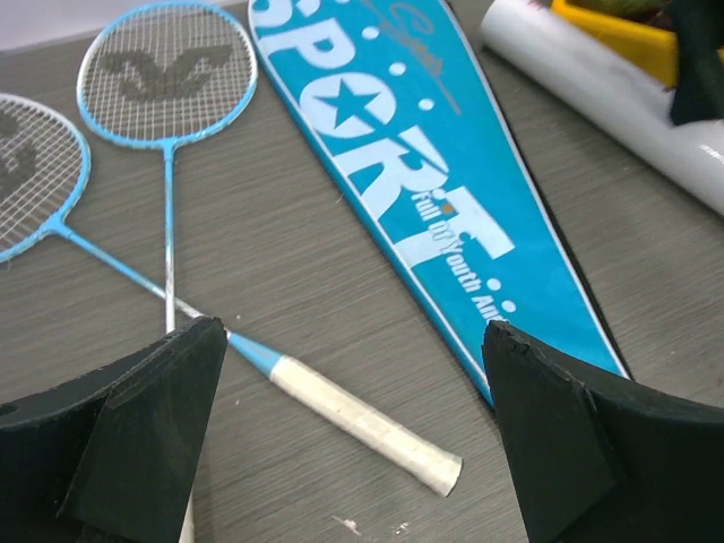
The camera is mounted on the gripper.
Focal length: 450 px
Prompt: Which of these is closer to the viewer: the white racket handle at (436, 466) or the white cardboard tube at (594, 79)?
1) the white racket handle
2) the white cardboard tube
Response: 1

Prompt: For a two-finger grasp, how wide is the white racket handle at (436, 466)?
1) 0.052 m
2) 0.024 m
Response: 2

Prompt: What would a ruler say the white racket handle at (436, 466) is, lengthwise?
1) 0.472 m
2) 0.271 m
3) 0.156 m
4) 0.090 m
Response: 3

